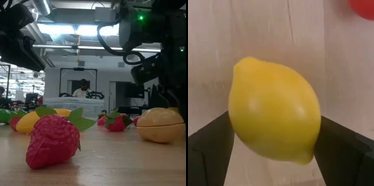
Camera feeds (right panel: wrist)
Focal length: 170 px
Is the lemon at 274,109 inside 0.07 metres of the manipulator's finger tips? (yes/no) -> yes
